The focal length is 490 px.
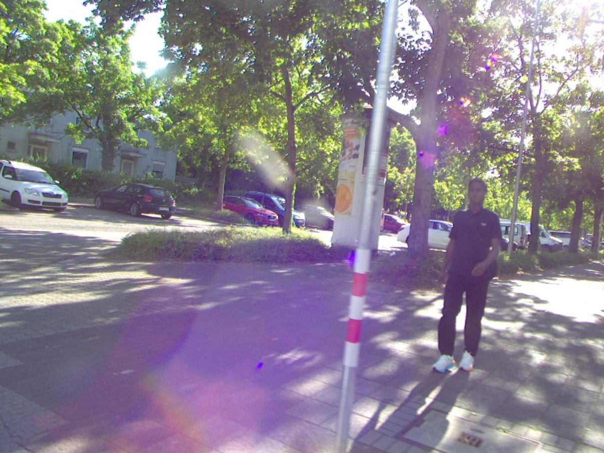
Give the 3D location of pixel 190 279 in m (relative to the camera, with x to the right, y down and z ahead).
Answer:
(-1.71, 0.80, 8.10)

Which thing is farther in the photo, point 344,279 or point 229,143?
point 229,143

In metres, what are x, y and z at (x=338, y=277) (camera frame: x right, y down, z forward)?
(0.72, 0.92, 9.38)

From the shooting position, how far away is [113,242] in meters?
12.5

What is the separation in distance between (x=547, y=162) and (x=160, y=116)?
22417 mm

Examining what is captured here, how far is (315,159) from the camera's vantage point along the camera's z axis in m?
43.0

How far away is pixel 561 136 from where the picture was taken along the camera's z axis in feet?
62.8

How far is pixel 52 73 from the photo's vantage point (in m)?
29.0

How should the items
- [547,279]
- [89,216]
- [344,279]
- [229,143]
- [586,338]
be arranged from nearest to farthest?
[586,338], [344,279], [547,279], [89,216], [229,143]

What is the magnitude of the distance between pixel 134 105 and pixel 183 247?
65.0 ft

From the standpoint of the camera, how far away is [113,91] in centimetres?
2674

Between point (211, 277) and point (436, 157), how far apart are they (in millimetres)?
4778

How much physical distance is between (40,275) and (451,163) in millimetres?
16128

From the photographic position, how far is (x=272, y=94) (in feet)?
48.8

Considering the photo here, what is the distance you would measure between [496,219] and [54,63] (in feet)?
89.5

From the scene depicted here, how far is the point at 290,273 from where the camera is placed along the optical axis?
9248 millimetres

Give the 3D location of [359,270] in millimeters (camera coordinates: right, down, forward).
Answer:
(1256, 905, 10554)

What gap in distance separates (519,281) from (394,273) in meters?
3.79

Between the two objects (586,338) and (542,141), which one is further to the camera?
(542,141)

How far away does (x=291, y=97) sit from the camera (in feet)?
49.5

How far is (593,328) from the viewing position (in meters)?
6.38

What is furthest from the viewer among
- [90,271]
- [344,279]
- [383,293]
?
[344,279]
